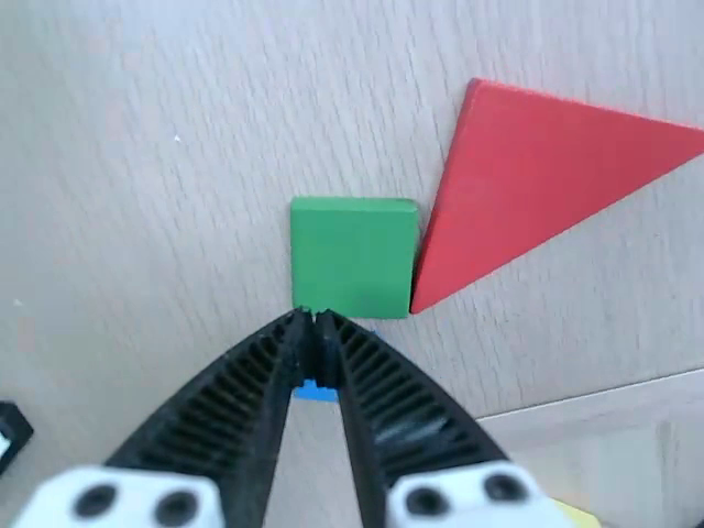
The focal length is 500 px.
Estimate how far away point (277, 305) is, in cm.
16.0
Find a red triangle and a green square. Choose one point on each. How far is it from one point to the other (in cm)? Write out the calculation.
Red triangle: at (545, 177), depth: about 13.7 cm
Green square: at (355, 255), depth: about 14.6 cm
Offset across the image: about 5.6 cm
Depth offset = 14.6 - 13.7 = 0.9 cm
Straight-line distance = sqrt(offset across the image^2 + depth offset^2) = sqrt(5.6^2 + 0.9^2) = 5.7 cm
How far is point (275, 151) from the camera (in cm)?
14.1
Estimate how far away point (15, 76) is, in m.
0.132
